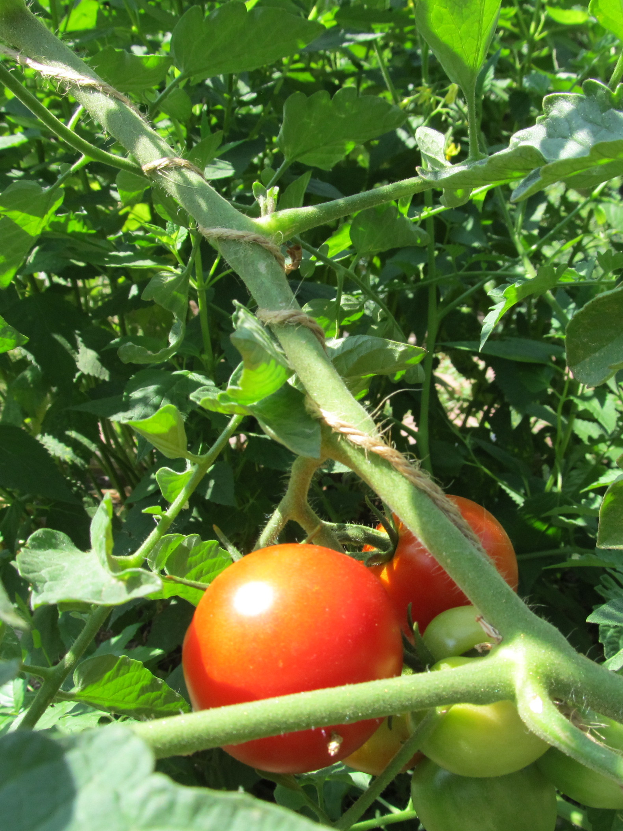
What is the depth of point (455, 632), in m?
0.241
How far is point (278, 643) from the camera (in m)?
0.225
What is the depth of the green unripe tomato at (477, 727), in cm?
22.0
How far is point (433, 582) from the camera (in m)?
0.277
